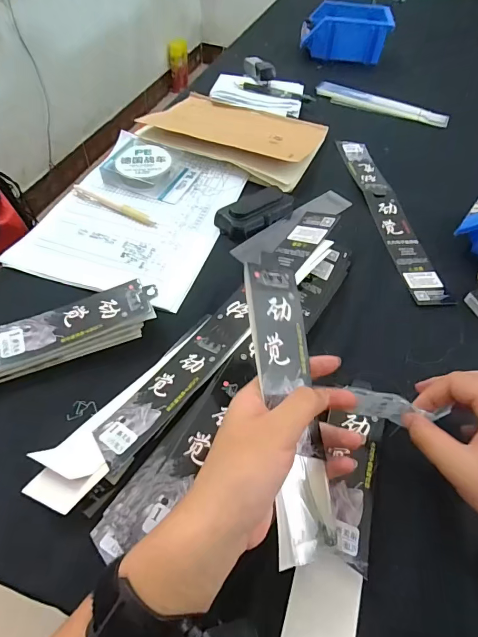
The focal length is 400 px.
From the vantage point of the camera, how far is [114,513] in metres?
0.289

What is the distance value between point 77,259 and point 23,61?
3.950 feet

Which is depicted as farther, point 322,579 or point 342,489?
point 342,489

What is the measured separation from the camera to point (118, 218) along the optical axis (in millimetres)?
496

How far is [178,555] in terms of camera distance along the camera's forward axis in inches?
8.33

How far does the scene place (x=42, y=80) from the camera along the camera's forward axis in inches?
52.76

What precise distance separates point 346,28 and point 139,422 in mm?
871

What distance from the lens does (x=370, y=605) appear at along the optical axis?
0.270 metres

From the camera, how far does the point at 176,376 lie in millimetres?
351

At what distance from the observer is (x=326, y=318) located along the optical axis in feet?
1.383

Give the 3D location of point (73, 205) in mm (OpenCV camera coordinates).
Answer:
(-210, -143, 502)

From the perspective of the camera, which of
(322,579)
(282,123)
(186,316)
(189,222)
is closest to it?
(322,579)

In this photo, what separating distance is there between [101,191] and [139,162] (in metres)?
0.066

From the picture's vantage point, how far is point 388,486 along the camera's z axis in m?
0.315

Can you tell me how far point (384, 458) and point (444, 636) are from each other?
0.116 meters

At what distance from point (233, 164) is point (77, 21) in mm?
1347

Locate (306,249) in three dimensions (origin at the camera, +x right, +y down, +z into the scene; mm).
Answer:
(74, -76, 435)

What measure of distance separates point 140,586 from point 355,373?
0.253 m

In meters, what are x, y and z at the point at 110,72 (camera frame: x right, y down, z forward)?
(-0.557, -1.066, 1.712)

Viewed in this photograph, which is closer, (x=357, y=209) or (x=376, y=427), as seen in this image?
(x=376, y=427)

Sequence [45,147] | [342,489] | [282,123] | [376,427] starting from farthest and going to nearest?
[45,147]
[282,123]
[376,427]
[342,489]

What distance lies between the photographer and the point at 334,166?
0.599 m
